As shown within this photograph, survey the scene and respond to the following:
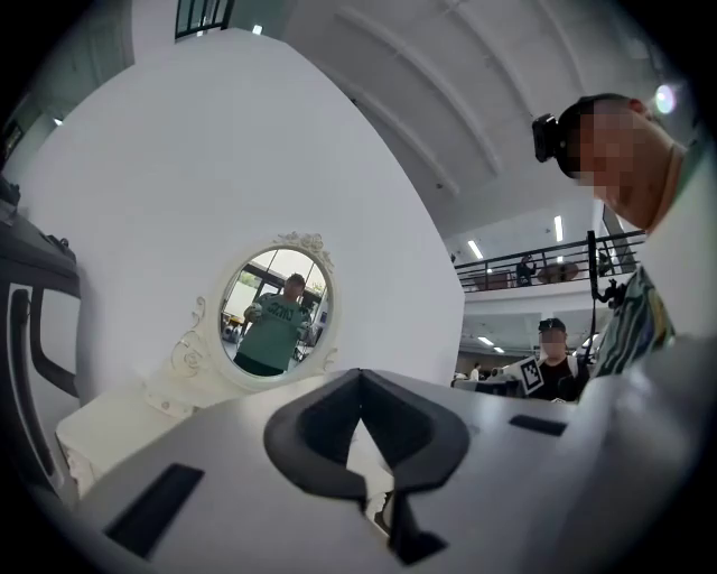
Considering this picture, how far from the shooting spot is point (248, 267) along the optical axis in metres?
0.61

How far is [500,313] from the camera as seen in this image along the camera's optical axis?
265.9cm

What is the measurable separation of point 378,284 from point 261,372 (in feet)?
2.42

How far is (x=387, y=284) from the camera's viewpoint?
101.1 cm

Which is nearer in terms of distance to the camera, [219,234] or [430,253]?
[219,234]

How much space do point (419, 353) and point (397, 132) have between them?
5152mm

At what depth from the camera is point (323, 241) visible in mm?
791

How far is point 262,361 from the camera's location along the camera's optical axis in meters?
0.62

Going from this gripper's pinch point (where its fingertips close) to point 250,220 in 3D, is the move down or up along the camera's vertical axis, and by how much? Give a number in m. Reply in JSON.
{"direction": "up", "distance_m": 0.336}

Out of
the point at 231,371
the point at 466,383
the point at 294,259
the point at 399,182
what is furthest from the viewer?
the point at 399,182

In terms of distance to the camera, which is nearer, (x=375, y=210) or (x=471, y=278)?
(x=375, y=210)

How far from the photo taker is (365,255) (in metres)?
0.94

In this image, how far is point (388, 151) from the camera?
47.72 inches

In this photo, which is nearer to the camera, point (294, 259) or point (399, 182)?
point (294, 259)

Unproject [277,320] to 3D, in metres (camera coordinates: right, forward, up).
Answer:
(-0.337, 0.675, -0.137)

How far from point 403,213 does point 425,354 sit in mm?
1096

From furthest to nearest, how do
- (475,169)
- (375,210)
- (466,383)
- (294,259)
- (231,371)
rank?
(475,169)
(375,210)
(294,259)
(231,371)
(466,383)

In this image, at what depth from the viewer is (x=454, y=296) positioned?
1569 mm

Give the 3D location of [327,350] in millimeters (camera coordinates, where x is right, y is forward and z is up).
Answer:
(-133, 748, -288)

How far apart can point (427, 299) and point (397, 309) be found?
1.221ft

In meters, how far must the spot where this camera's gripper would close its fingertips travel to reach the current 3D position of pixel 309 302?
0.68

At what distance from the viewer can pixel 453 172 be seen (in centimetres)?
389.1

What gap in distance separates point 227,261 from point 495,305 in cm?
393.7

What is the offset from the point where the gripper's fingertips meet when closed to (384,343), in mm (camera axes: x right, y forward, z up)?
(158, 850, -274)

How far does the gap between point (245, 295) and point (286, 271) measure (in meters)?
0.20

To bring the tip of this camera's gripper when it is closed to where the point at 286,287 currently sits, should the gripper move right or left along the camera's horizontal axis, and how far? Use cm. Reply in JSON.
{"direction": "left", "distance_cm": 31.6}

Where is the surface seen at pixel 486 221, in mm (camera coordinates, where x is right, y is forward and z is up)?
(3729, 3957, 1912)
